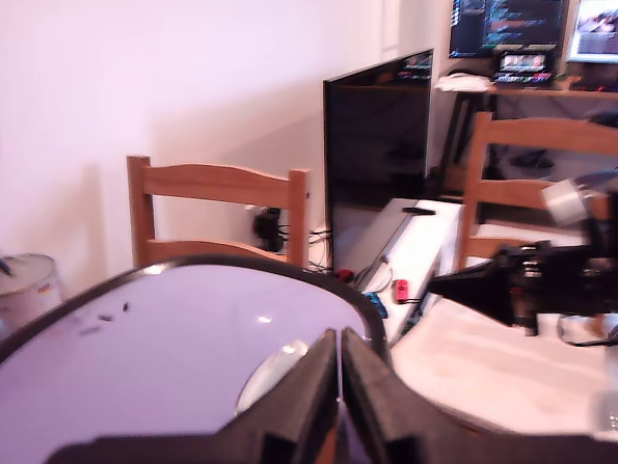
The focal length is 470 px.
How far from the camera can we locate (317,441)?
9.2 centimetres

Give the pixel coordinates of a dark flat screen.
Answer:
[378,152]

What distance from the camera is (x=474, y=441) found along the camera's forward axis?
56mm

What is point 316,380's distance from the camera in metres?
0.099

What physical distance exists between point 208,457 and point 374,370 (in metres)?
0.054

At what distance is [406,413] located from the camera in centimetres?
8.4

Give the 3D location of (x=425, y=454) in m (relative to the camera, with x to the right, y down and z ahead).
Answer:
(0.013, 0.025, 0.054)

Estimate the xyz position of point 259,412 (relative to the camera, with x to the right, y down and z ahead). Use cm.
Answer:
(-0.9, 3.3, 8.7)

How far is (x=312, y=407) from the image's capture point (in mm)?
88

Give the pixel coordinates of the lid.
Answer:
(160, 349)

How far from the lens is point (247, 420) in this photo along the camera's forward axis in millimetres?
84

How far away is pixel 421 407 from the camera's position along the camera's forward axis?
3.40 inches

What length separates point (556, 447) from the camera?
0.054 m

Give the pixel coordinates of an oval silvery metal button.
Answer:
[270, 372]
